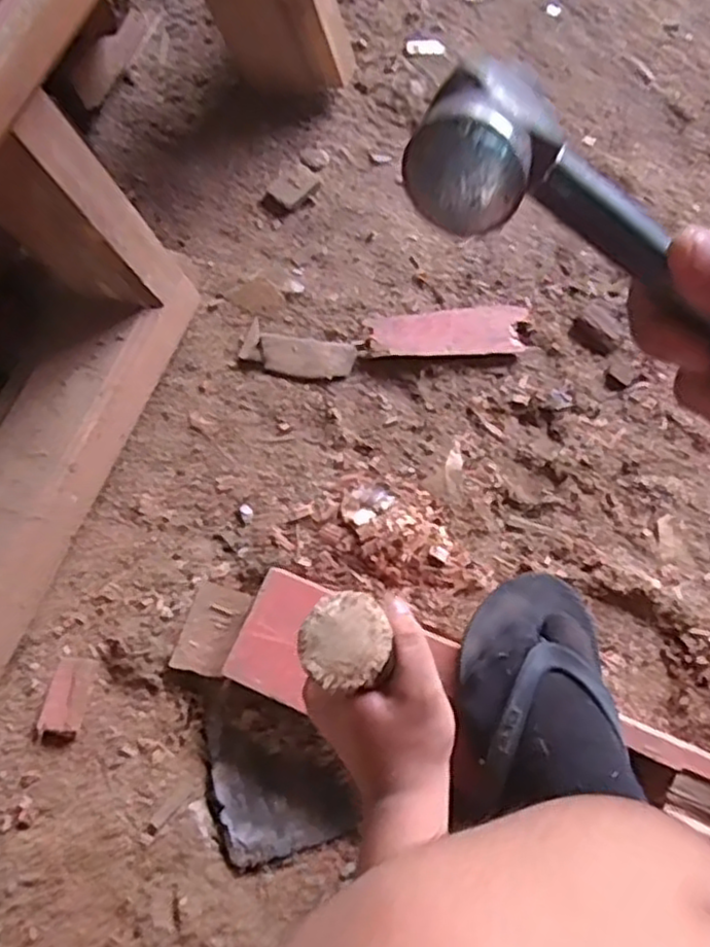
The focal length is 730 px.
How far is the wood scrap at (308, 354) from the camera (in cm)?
72.5
